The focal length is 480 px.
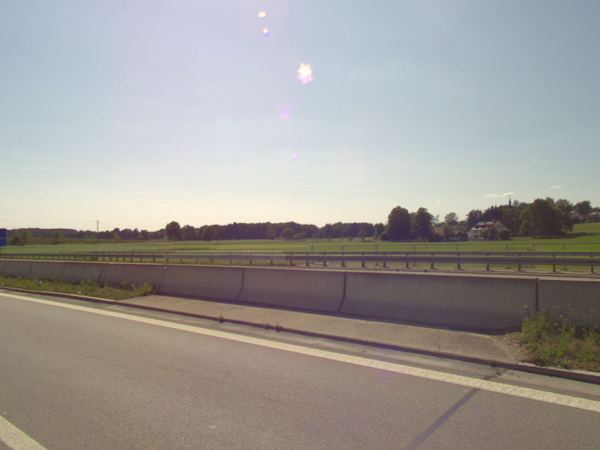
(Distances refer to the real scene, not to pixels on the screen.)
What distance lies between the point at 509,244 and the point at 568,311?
1547 cm

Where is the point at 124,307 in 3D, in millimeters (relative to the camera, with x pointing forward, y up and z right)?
(11628, -1963, -4277)

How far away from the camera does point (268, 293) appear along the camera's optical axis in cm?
1050

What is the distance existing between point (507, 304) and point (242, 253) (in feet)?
83.7

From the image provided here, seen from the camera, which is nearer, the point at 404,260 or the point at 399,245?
the point at 404,260

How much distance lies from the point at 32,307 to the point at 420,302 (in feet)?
32.4

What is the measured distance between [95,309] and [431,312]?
26.3ft

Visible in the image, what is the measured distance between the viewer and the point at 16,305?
12892 millimetres

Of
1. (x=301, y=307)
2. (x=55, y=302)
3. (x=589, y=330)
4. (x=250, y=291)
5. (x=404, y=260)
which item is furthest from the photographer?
(x=404, y=260)

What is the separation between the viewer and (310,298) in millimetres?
9651

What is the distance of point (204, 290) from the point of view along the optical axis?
12015 millimetres

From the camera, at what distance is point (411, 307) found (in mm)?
8042

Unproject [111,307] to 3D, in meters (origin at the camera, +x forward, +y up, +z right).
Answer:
(11.89, -2.00, -4.69)

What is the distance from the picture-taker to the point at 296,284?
393 inches

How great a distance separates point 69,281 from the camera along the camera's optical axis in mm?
17586

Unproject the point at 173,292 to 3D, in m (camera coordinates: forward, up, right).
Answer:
(12.82, -1.78, -3.39)

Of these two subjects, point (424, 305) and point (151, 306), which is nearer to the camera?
point (424, 305)

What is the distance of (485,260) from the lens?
2030 centimetres

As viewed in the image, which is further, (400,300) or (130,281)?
(130,281)

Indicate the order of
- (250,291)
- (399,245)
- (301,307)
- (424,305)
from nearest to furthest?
1. (424,305)
2. (301,307)
3. (250,291)
4. (399,245)

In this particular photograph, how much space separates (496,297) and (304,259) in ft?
67.5

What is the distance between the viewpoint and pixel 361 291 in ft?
29.0

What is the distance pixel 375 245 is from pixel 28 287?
16138mm
